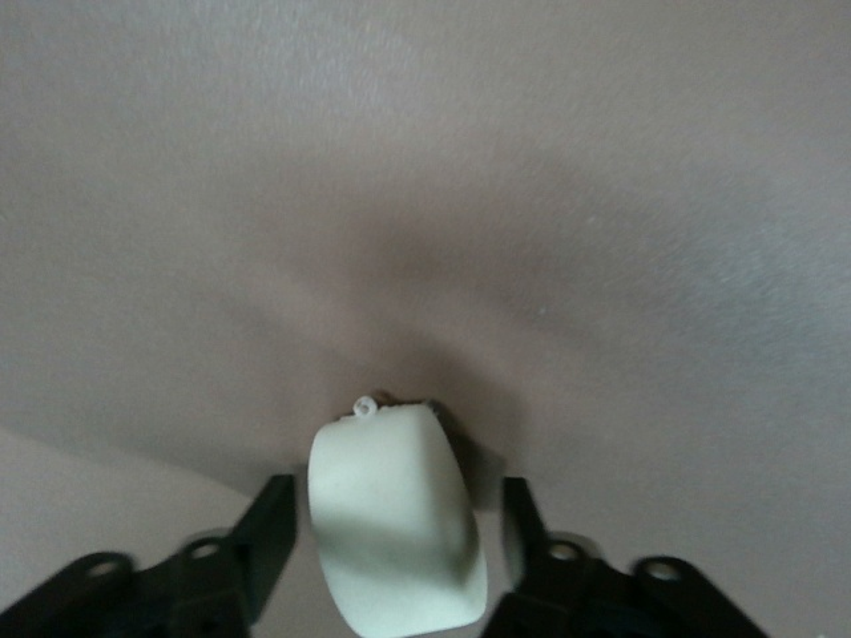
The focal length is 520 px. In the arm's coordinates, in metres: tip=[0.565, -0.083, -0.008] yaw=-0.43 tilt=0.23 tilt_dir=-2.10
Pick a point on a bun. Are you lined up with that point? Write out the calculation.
Bun: pixel (392, 533)
Where the gripper would land: (397, 517)
Gap right in the image ≈ 0.004 m
Gap up in the image ≈ 0.028 m (measured in the arm's xy plane; from this camera angle, the point appears below the landing spot)
Image right, in the arm's axes = (cos(yaw), sin(yaw)) = (cos(-0.43), sin(-0.43)) = (0.909, -0.417)
Image up, in the arm's axes = (-sin(yaw), cos(yaw)) = (0.417, 0.909)
Move = gap right × image right + gap up × image up = 0.004 × (0.909, -0.417) + 0.028 × (0.417, 0.909) = (0.015, 0.024) m
New position = tip + move = (0.565, -0.083) + (0.015, 0.024) = (0.580, -0.059) m
Length of the move = √(0.015² + 0.024²) = 0.028 m
Lined up (within 0.02 m)? 0.028 ≥ 0.02, so no
